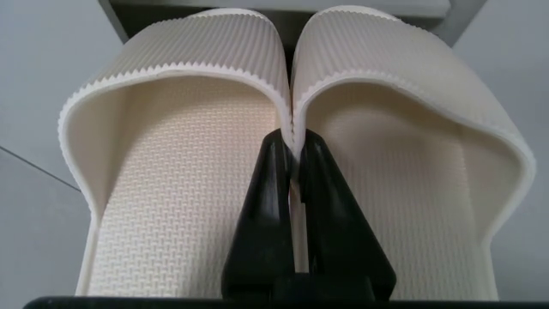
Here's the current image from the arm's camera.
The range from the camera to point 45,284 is 28 in.
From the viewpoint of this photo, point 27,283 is 28 in away.
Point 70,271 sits 28 in from the camera.
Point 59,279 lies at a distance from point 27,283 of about 4 in.
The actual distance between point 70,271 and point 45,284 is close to 3 in.
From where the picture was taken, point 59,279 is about 28 in away.
